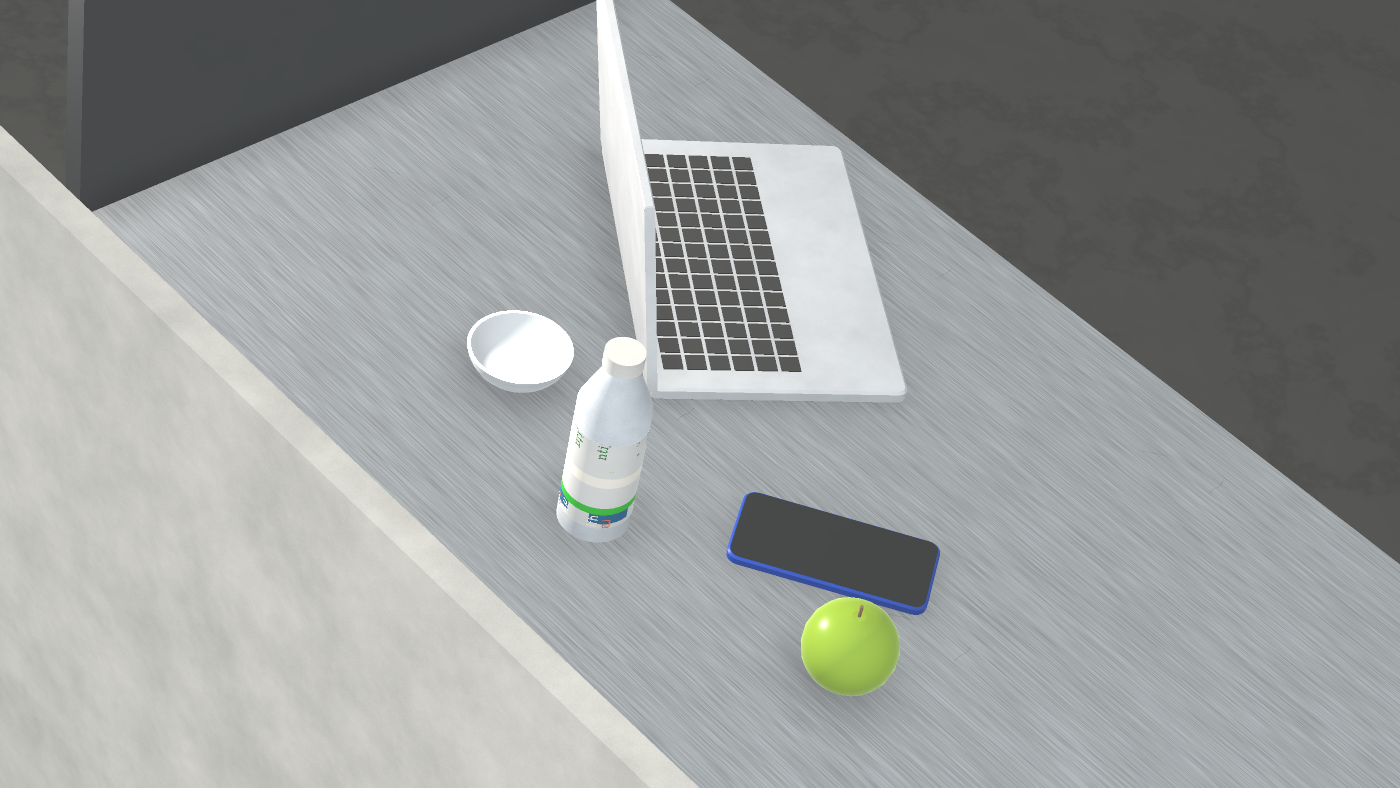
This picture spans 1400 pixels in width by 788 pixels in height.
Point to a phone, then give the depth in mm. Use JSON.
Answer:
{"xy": [834, 553], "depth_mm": 2174}

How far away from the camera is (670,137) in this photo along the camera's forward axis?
251.4cm

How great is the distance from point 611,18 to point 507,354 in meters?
0.28

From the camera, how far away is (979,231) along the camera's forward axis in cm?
363.0

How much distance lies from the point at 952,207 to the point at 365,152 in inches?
53.51

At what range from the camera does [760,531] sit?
217.8 centimetres

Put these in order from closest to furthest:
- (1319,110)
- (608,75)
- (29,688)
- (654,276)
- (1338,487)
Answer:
(29,688)
(654,276)
(608,75)
(1338,487)
(1319,110)

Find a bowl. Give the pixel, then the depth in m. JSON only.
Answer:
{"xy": [519, 350], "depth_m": 2.284}

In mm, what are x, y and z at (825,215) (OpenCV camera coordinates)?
(105, -150, 2453)

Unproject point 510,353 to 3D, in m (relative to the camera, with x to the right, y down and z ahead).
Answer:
(-0.148, -0.032, 2.280)

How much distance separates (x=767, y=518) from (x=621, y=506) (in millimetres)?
121

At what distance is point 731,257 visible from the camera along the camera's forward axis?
2.39m

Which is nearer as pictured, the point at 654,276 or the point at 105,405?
the point at 105,405

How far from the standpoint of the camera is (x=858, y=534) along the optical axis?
7.193 ft

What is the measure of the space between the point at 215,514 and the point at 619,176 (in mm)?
734

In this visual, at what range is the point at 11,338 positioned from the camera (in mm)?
1773

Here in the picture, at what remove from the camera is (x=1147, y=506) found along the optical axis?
7.472 ft

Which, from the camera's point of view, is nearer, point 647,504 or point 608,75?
point 647,504

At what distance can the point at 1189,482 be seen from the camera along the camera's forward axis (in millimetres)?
2305
